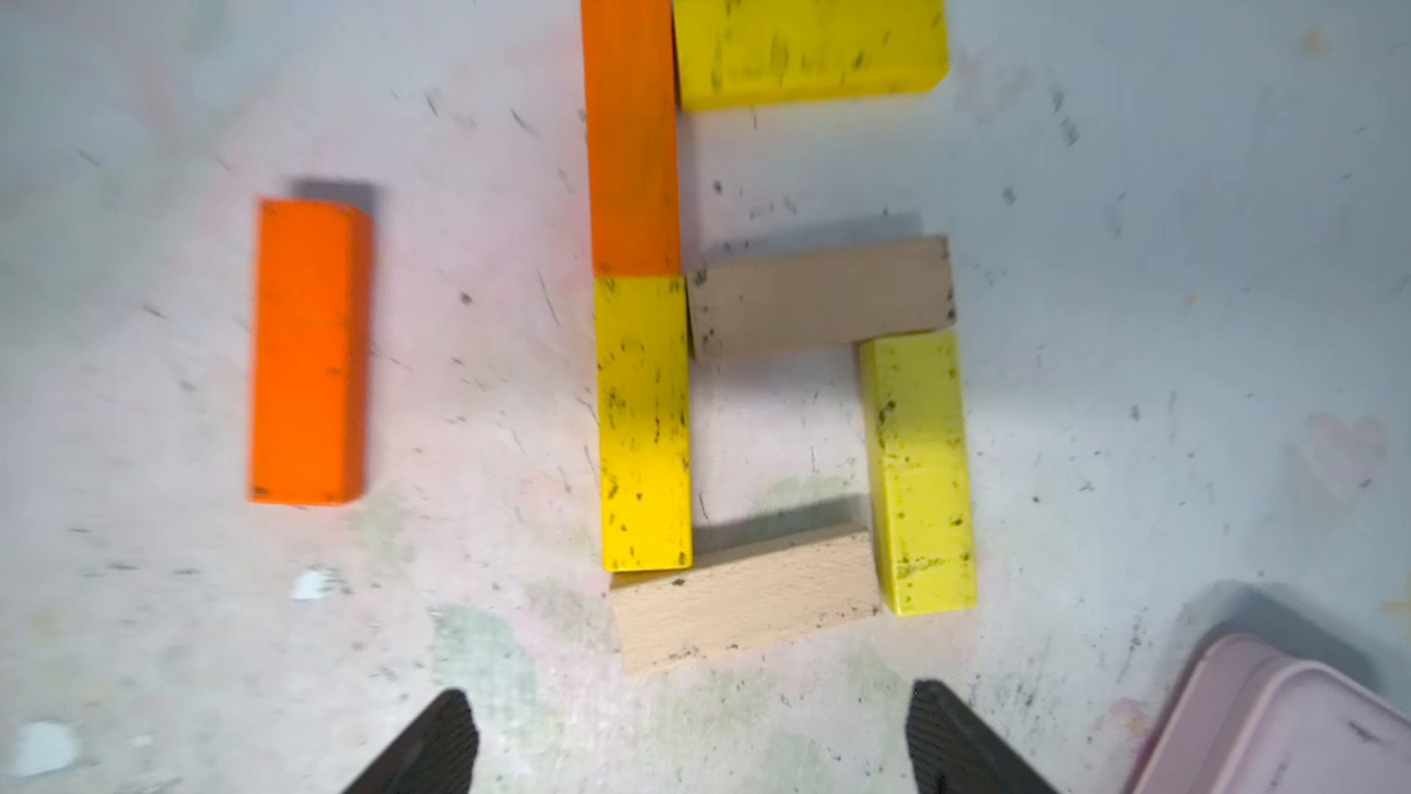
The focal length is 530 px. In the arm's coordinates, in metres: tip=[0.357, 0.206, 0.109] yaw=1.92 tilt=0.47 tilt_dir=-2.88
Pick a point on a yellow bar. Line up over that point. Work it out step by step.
Yellow bar: pixel (807, 45)
Where the gripper would land: (670, 571)
Offset right in the picture ~ 0.043 m
Offset up in the picture ~ 0.160 m
Picture right, in the arm's axes = (cos(yaw), sin(yaw)) = (cos(1.92), sin(1.92)) = (-0.342, 0.940)
Picture up, in the arm's axes = (-sin(yaw), cos(yaw)) = (-0.940, -0.342)
Move = offset right * picture right + offset up * picture up = 0.043 * (-0.342, 0.940) + 0.160 * (-0.940, -0.342) = (-0.165, -0.014) m
Target = tip + move = (0.357, 0.206) + (-0.165, -0.014) = (0.192, 0.192) m
Length of the move = sqrt((-0.165)**2 + (-0.014)**2) = 0.166 m
Lined up before moving (within 0.02 m)? 0.166 >= 0.02, so no
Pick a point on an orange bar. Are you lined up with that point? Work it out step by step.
Orange bar: pixel (629, 128)
Where the gripper would land: (670, 571)
Offset right in the picture ~ -0.014 m
Offset up in the picture ~ 0.133 m
Picture right, in the arm's axes = (cos(yaw), sin(yaw)) = (cos(1.92), sin(1.92)) = (-0.342, 0.940)
Picture up, in the arm's axes = (-sin(yaw), cos(yaw)) = (-0.940, -0.342)
Move = offset right * picture right + offset up * picture up = -0.014 * (-0.342, 0.940) + 0.133 * (-0.940, -0.342) = (-0.120, -0.059) m
Target = tip + move = (0.357, 0.206) + (-0.120, -0.059) = (0.237, 0.147) m
Length of the move = sqrt((-0.120)**2 + (-0.059)**2) = 0.134 m
Lined up (within 0.02 m)? 0.134 >= 0.02, so no
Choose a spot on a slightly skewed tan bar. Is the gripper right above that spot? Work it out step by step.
Slightly skewed tan bar: pixel (740, 601)
Where the gripper would land: (670, 571)
Offset right in the picture ~ 0.023 m
Offset up in the picture ~ -0.009 m
Picture right, in the arm's axes = (cos(yaw), sin(yaw)) = (cos(1.92), sin(1.92)) = (-0.342, 0.940)
Picture up, in the arm's axes = (-sin(yaw), cos(yaw)) = (-0.940, -0.342)
Move = offset right * picture right + offset up * picture up = 0.023 * (-0.342, 0.940) + (-0.009) * (-0.940, -0.342) = (0.001, 0.025) m
Target = tip + move = (0.357, 0.206) + (0.001, 0.025) = (0.358, 0.231) m
Length of the move = sqrt(0.001**2 + 0.025**2) = 0.025 m
Lined up (within 0.02 m)? 0.025 >= 0.02, so no
